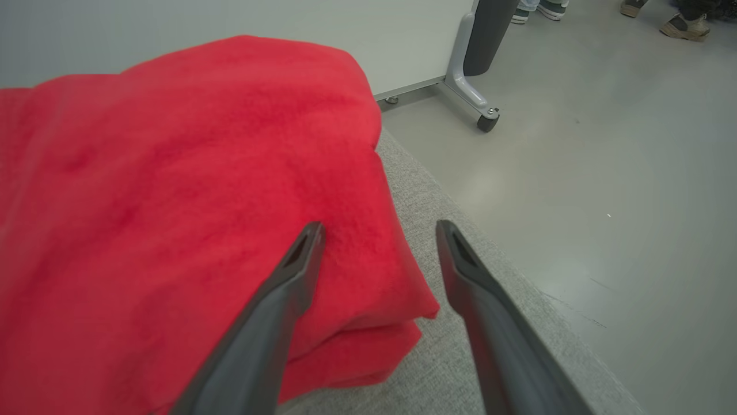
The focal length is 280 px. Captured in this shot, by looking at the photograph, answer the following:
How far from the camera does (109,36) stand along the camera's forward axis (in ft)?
1.268

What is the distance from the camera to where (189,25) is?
1.396ft

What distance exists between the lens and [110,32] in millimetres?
384

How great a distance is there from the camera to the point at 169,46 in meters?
0.433

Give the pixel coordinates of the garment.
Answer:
(190, 201)

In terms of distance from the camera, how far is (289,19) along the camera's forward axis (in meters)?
0.489

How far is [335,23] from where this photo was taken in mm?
534

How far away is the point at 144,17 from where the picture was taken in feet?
1.284

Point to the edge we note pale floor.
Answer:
[605, 172]

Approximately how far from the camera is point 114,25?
380 millimetres
